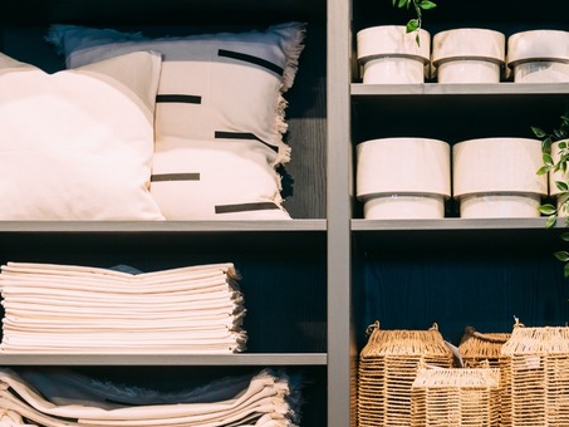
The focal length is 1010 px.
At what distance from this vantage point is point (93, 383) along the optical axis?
85.9 inches

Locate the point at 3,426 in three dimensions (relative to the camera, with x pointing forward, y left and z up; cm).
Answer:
(203, 57, -43)

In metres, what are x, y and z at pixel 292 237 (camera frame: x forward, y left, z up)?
(2.07, -0.02, -0.05)

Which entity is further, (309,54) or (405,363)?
(309,54)

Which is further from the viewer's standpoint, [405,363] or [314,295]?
[314,295]

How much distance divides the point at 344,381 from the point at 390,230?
1.00ft

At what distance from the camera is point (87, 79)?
2.11 m

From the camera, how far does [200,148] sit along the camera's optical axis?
2148mm

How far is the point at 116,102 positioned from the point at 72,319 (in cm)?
46

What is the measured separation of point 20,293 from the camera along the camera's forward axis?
204 centimetres

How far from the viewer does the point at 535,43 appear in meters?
2.01

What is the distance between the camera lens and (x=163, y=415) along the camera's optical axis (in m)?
2.04

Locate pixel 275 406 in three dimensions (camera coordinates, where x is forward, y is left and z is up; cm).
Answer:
(201, 2, -39)

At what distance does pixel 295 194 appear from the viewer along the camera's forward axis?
2387mm

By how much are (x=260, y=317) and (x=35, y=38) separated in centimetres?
87

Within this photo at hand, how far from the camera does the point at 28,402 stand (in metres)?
2.07

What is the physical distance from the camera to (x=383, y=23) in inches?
91.1

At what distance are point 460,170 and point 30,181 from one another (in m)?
0.86

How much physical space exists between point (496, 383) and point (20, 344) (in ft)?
3.11

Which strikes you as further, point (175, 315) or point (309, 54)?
point (309, 54)

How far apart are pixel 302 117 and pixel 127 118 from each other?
47cm
